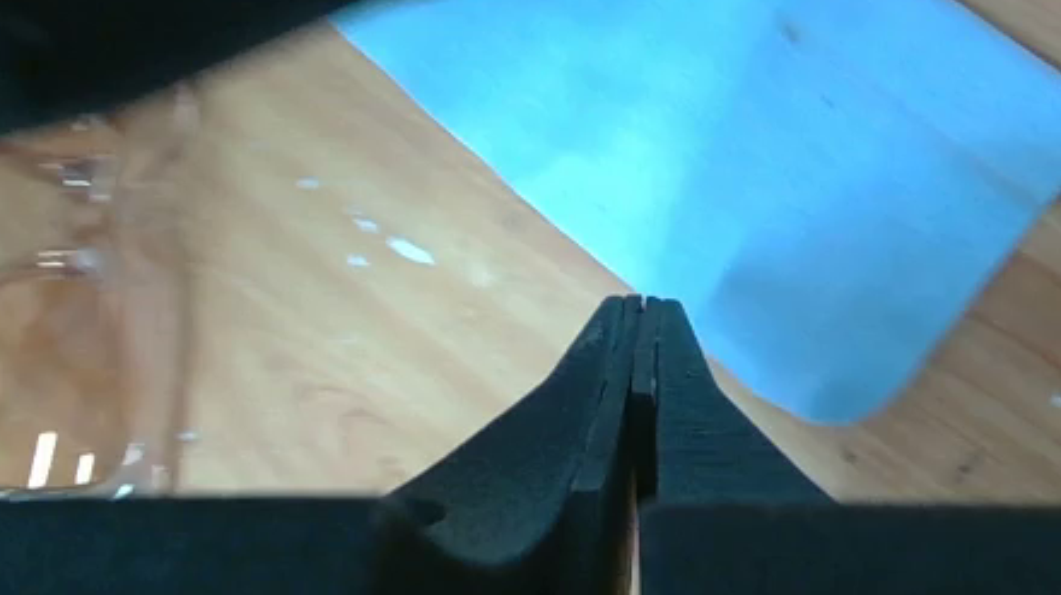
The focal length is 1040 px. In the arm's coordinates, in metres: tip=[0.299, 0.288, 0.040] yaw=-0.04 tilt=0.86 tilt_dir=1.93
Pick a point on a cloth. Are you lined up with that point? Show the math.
Cloth: at (734, 124)
Spot straight below the gripper: (704, 297)
Gap right in the image: about 0.005 m
Gap up in the image: about 0.028 m
Image right, in the arm's axes = (cos(yaw), sin(yaw)) = (cos(-0.04), sin(-0.04)) = (0.999, -0.040)
Image up, in the arm's axes = (-sin(yaw), cos(yaw)) = (0.040, 0.999)
Move = gap right * image right + gap up * image up = 0.005 * (0.999, -0.040) + 0.028 * (0.040, 0.999) = (0.006, 0.028) m
Target = tip + move = (0.299, 0.288) + (0.006, 0.028) = (0.305, 0.316) m
Distance to move = sqrt(0.006^2 + 0.028^2) = 0.029 m
Lined up (within 0.02 m)? 0.029 >= 0.02, so no
